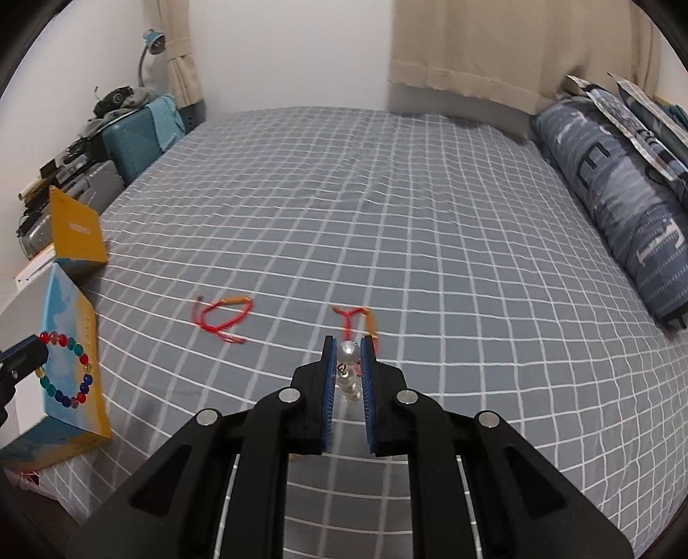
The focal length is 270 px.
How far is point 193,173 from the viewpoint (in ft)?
2.088

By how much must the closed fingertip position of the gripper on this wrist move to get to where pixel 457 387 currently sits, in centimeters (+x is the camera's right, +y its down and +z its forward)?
(11.4, 7.9, 12.4)

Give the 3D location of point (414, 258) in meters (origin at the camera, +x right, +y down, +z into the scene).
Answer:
(0.098, -0.034, 0.402)

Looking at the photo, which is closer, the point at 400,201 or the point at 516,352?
the point at 516,352

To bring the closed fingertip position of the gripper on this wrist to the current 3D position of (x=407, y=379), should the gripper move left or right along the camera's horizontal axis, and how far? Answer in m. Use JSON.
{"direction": "right", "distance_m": 0.059}

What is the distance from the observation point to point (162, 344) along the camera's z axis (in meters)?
0.275

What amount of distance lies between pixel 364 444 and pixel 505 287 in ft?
0.997

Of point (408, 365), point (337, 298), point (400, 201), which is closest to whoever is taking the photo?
point (408, 365)

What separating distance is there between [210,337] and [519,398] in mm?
376

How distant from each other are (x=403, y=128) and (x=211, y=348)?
84.2 centimetres

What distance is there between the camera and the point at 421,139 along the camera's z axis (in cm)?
72.9

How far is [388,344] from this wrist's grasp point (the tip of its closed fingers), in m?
0.175

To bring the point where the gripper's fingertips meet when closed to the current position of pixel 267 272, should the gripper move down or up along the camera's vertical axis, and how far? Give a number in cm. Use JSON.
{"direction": "up", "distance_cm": 4.7}

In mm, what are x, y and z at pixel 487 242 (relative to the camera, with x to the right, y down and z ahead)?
(253, -70, 442)

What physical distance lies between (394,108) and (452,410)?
1008 mm

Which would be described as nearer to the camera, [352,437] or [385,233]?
[352,437]

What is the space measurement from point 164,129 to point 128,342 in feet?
3.140

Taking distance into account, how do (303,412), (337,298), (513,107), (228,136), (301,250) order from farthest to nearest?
(228,136), (513,107), (301,250), (337,298), (303,412)

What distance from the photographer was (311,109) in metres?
0.853

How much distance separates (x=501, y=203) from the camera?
540 millimetres

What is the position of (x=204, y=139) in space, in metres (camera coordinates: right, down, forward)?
(-0.553, -0.530, 0.784)

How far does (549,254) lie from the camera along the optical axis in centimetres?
42.1

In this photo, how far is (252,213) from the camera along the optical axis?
19.30 inches

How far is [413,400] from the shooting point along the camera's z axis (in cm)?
7.5

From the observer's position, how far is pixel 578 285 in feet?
1.180

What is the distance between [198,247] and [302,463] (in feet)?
1.283

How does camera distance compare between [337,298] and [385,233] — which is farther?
[385,233]
